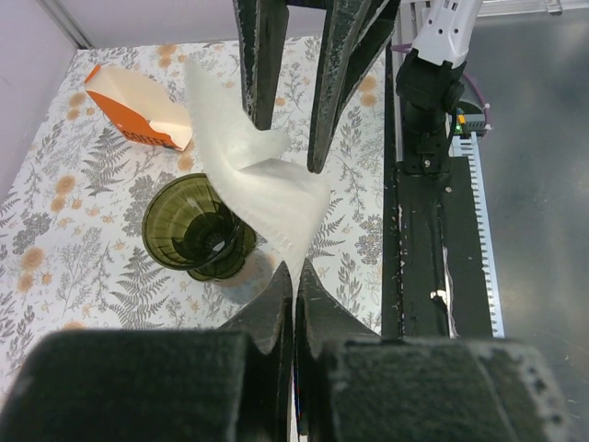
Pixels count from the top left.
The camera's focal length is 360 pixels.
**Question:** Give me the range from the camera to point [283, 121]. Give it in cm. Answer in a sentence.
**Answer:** The range from the camera to point [283, 121] is 65.9cm.

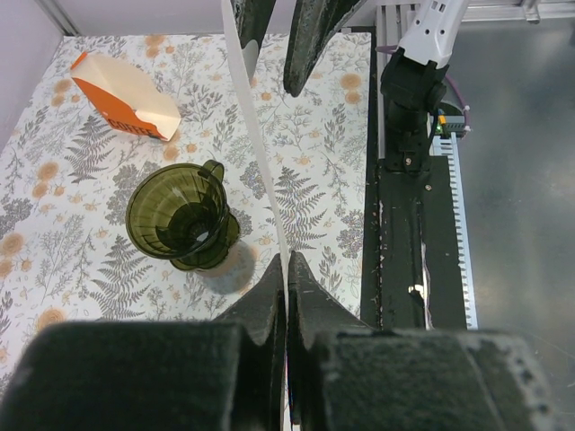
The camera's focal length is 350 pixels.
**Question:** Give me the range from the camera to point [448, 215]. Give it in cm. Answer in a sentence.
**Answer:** The range from the camera to point [448, 215] is 53.4cm.

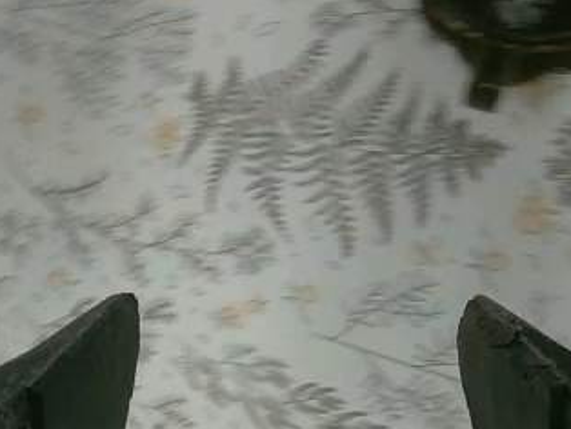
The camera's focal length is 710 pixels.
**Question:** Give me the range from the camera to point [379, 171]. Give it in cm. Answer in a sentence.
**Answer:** The range from the camera to point [379, 171] is 33.7cm.

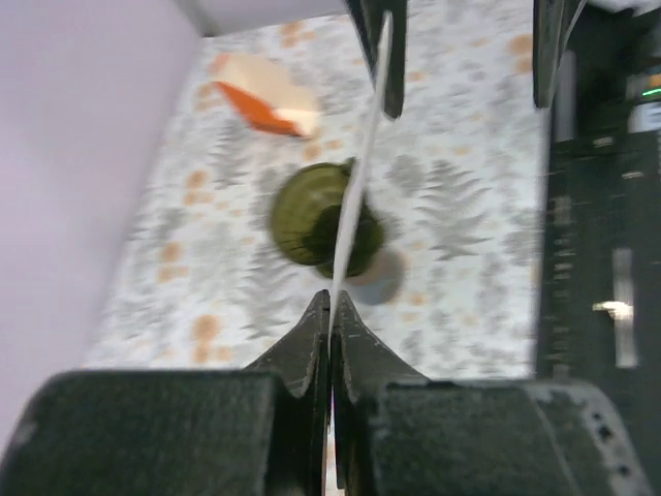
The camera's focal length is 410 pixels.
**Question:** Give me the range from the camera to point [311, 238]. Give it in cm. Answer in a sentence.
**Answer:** The range from the camera to point [311, 238] is 43.5cm.

